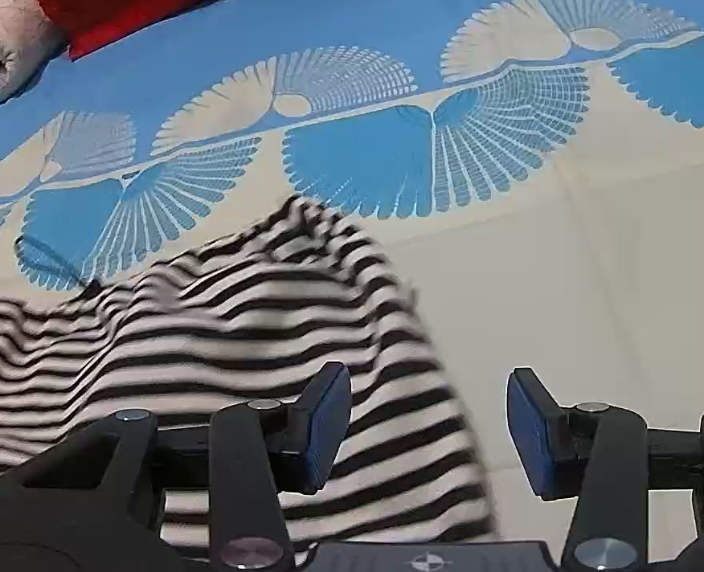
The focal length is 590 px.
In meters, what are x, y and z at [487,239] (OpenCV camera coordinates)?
(0.086, -0.029, 0.378)

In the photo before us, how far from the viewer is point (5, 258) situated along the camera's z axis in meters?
0.540

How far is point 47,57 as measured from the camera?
912 millimetres

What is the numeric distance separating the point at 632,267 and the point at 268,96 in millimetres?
408

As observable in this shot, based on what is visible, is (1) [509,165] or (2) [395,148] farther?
(2) [395,148]

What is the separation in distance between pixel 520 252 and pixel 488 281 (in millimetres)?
30

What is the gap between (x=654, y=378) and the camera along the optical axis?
28.0 cm

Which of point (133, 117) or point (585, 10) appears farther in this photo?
point (133, 117)

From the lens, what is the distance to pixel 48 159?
0.649 m

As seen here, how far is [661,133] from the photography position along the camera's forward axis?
39.4cm

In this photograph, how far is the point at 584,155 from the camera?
40.3 cm

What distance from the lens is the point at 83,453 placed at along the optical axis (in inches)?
3.28

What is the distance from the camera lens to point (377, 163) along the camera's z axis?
0.467 meters

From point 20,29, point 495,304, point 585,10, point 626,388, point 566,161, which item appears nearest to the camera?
point 626,388

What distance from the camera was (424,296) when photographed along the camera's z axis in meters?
0.362

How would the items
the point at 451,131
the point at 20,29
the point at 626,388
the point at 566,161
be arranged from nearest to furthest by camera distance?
the point at 626,388 → the point at 566,161 → the point at 451,131 → the point at 20,29

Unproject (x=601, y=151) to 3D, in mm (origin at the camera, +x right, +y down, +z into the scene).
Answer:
(178, -96, 399)

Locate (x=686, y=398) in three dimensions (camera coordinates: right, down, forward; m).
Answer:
(0.166, 0.060, 0.266)

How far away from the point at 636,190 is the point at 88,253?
44.7 centimetres

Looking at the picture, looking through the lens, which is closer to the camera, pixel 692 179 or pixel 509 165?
pixel 692 179

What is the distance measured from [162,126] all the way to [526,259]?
17.19 inches

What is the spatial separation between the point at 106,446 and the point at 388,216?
349mm

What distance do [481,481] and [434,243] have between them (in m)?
0.169
